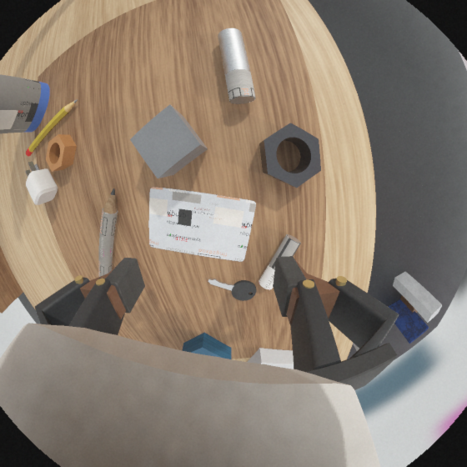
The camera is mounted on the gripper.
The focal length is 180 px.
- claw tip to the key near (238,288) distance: 9 cm
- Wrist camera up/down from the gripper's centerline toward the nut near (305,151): up
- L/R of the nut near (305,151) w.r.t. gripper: right
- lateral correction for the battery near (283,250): 6 cm right
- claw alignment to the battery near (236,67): 2 cm right, 12 cm up
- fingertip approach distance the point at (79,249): 7 cm
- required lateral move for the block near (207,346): left
